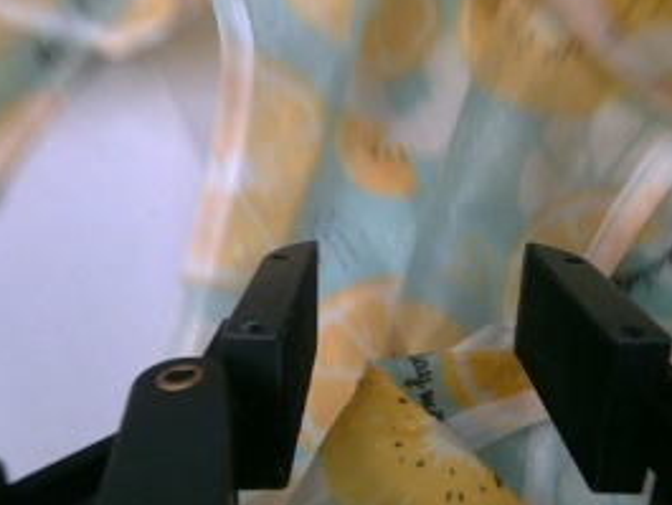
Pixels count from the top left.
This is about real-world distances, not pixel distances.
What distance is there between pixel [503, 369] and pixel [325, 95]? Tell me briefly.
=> roughly 3.4 inches
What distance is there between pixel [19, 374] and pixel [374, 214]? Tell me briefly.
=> roughly 3.9 inches
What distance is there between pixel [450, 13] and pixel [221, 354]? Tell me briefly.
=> roughly 5.3 inches
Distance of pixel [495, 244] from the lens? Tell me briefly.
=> I'd say 5.6 inches.
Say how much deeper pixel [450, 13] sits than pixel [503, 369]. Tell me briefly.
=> Roughly 1.4 inches farther from the camera.
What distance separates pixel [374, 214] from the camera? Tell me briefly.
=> Pixel [374, 214] sits about 5.8 inches away.
